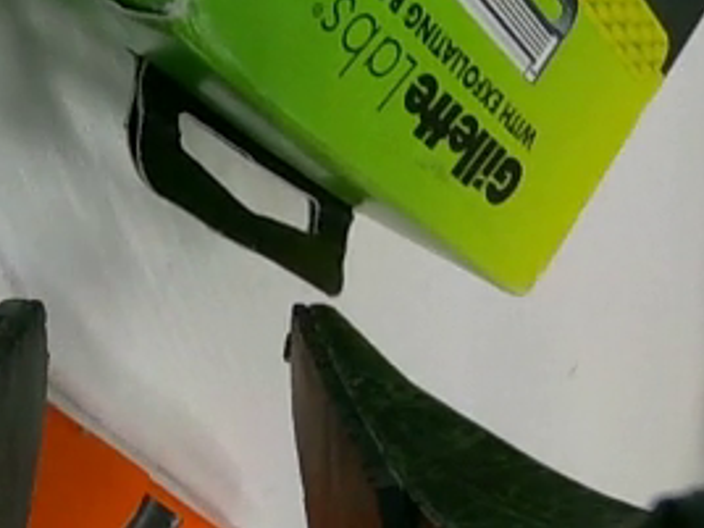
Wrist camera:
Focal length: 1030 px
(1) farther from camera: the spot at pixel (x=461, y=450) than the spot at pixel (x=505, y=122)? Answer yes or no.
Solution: no
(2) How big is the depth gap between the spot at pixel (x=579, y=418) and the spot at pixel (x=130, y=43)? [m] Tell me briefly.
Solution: 0.210 meters, approximately.
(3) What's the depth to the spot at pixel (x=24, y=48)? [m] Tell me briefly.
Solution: Somewhere near 0.149 meters.
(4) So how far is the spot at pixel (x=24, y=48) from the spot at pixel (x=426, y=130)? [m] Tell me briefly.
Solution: Somewhere around 0.062 meters.
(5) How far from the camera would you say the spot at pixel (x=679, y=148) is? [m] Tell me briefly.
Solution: Estimated at 0.310 meters.
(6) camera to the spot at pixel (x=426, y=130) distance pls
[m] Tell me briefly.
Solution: Roughly 0.139 meters.
